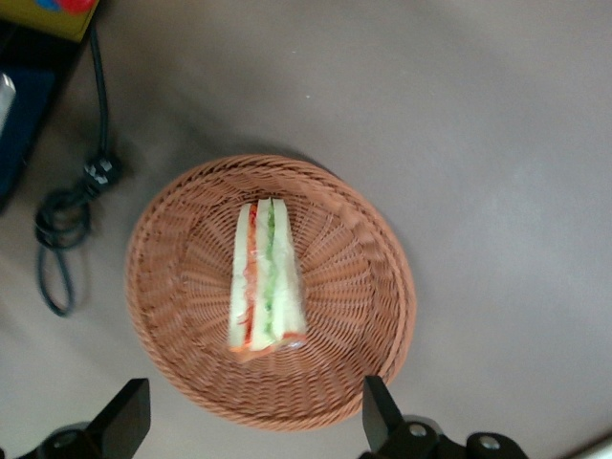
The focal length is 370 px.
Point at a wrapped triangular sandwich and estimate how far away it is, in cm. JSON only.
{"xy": [265, 276], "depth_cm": 31.7}
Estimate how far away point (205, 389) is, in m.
0.410
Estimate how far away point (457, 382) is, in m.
0.413
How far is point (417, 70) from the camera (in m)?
0.336
